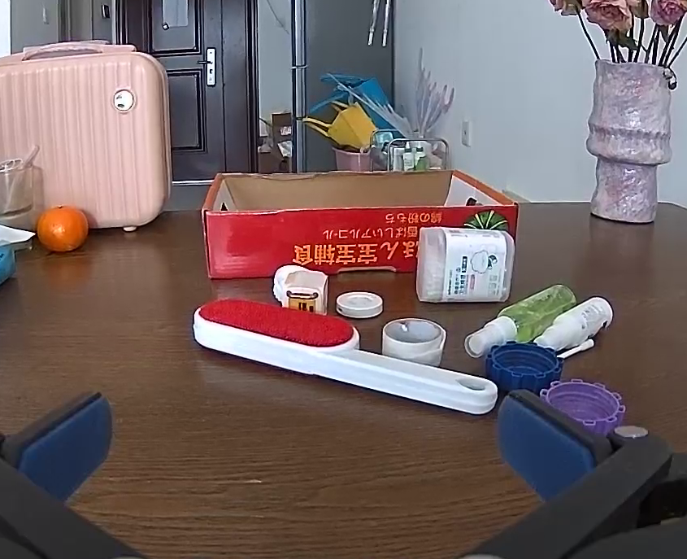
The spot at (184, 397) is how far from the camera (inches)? Somewhere near 15.4 in.
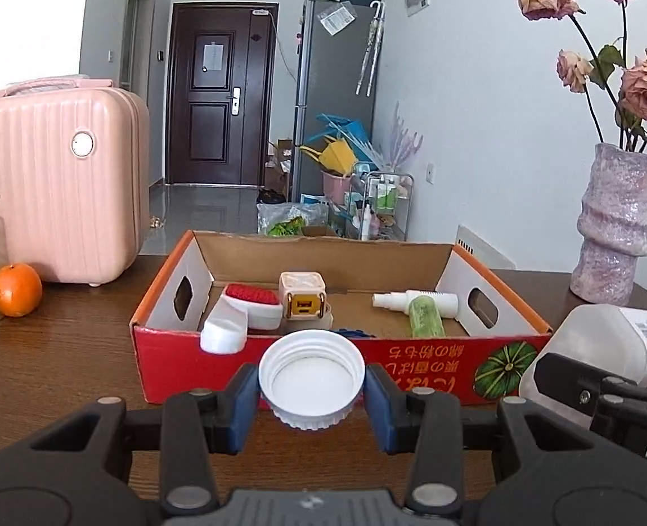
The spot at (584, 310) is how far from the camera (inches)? Somewhere near 6.0 in.
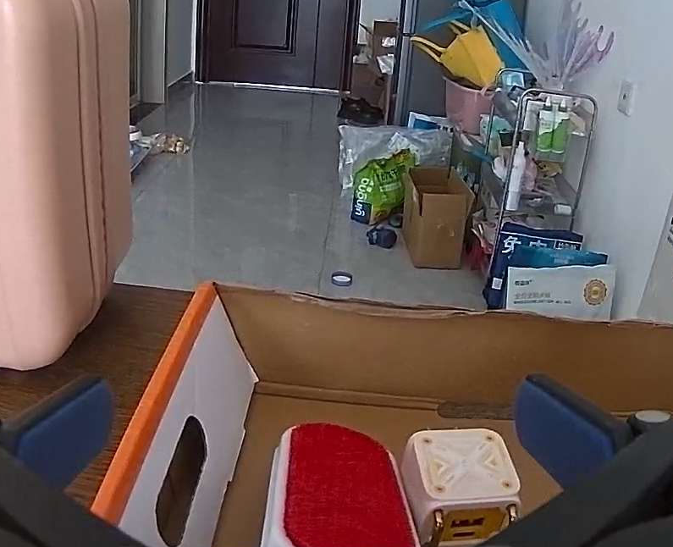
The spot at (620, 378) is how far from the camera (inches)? Somewhere near 13.5 in.
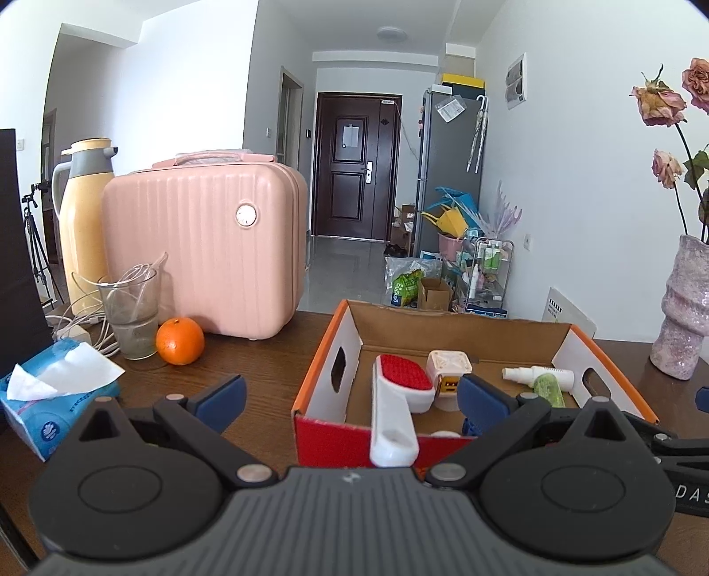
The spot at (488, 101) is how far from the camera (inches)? Somewhere near 92.8 in.
